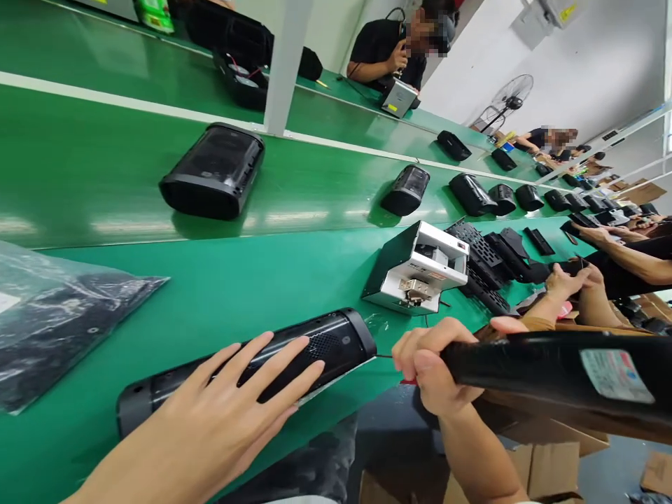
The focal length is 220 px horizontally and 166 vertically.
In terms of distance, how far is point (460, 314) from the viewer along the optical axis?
48.5 centimetres

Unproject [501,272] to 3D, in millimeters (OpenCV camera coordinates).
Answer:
(502, 82, 582)

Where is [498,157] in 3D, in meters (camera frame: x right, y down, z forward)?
(1.236, -0.966, 1.454)

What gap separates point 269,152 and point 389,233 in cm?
40.1

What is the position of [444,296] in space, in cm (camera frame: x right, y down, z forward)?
(26.5, 14.5, 49.8)

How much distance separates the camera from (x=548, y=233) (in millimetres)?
1012

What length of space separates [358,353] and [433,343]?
0.491 feet

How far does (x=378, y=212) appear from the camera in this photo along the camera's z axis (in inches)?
24.26

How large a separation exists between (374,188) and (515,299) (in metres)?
0.689

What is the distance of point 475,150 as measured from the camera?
1717 mm

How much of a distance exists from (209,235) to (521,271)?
2.602 ft

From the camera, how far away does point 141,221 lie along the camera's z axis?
409 millimetres

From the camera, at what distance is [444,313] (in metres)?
0.478

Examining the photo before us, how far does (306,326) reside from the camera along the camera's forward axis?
0.291 meters

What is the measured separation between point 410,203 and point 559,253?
3.582 feet

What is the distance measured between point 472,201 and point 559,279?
1.592ft

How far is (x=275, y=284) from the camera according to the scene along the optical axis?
1.264 ft

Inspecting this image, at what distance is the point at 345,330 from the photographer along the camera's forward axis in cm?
28.6

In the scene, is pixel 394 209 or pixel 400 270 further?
pixel 394 209
